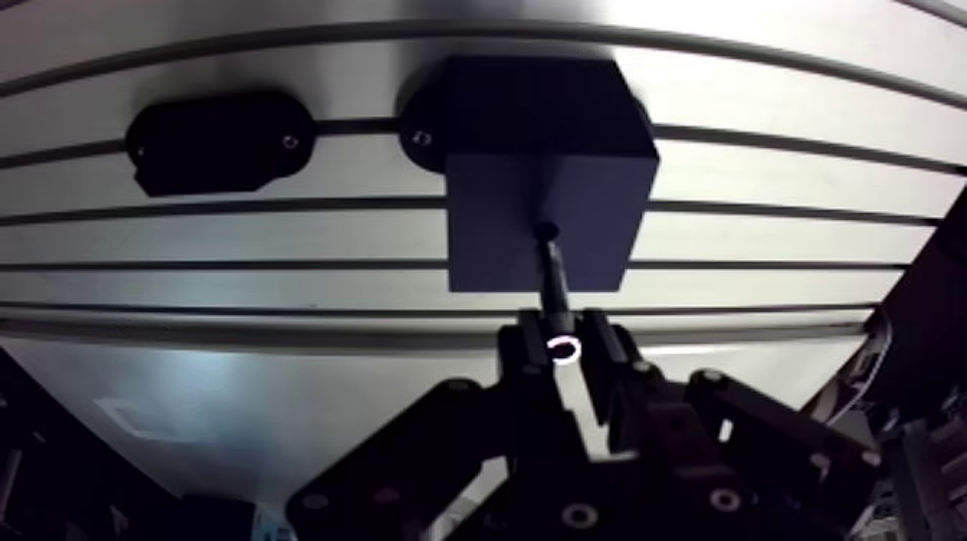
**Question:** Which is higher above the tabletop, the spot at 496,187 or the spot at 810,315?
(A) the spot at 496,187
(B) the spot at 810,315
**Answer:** (A)

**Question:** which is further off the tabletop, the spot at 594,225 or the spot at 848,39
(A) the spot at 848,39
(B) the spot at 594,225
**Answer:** (B)

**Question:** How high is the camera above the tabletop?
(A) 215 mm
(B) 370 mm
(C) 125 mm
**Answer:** (A)

